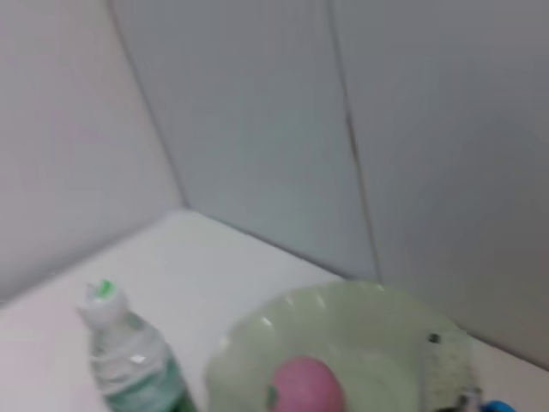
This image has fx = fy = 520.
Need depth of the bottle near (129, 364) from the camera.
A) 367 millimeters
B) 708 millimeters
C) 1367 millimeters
A) 367 millimeters
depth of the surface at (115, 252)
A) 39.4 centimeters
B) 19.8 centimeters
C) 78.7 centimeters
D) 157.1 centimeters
C) 78.7 centimeters
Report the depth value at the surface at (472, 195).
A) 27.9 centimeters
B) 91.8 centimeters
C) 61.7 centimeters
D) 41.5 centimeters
D) 41.5 centimeters
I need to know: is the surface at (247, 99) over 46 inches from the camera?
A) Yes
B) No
B) No
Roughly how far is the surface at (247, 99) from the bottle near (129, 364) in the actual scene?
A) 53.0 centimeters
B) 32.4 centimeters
B) 32.4 centimeters
